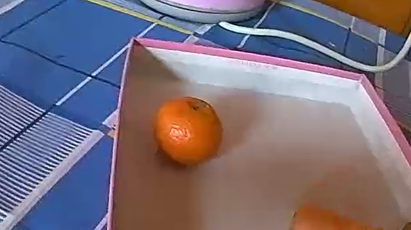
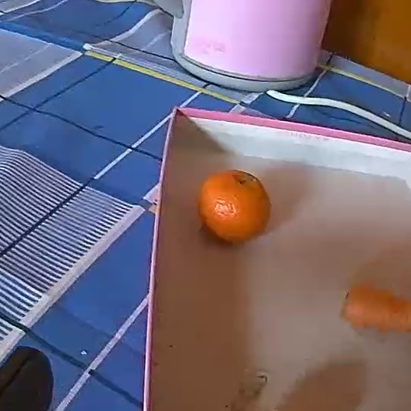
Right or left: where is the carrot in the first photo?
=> right
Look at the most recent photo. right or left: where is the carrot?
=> right
